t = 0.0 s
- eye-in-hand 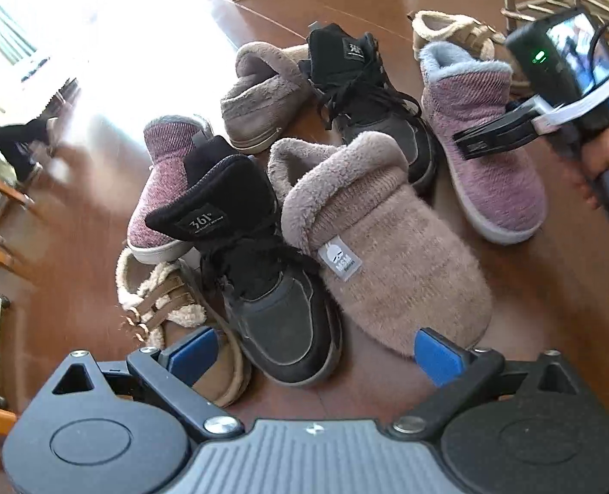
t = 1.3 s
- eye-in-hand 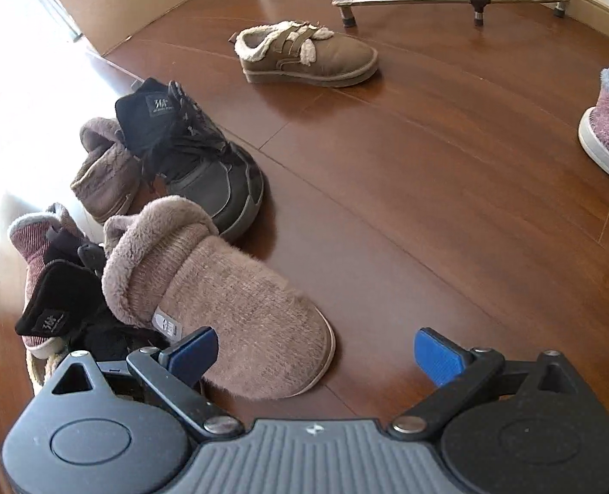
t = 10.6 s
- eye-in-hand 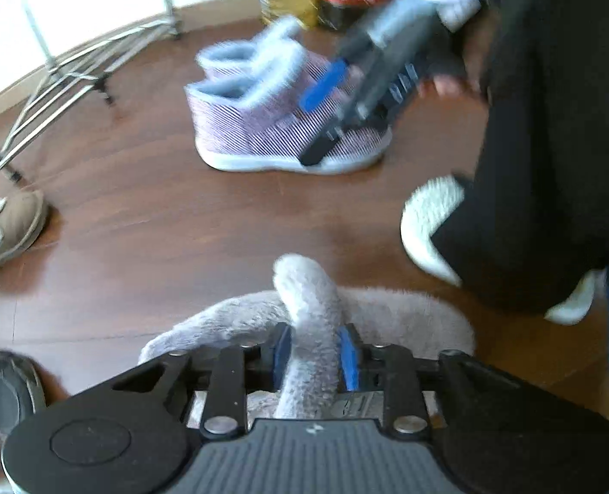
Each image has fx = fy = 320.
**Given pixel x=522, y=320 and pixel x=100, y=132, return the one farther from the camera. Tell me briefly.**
My answer is pixel x=100, y=132.

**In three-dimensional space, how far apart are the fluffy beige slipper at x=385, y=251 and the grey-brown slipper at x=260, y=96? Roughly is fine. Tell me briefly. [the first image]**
I get 325 mm.

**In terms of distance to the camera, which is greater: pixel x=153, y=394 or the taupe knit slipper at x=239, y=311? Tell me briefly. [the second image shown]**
It would be the taupe knit slipper at x=239, y=311.

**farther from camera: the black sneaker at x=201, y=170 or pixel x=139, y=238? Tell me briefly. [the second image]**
The black sneaker at x=201, y=170 is further away.

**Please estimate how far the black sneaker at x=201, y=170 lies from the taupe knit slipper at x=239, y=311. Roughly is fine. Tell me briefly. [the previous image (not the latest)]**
Around 176 mm.

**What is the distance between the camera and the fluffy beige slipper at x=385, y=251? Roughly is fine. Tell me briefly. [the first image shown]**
250 mm from the camera.

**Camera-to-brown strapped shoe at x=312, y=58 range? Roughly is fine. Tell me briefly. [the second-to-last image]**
It's about 379 mm away.

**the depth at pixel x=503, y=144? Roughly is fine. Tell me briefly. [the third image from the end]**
Somewhere near 203 mm.

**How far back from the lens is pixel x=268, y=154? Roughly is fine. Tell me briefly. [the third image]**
Depth: 314 mm.

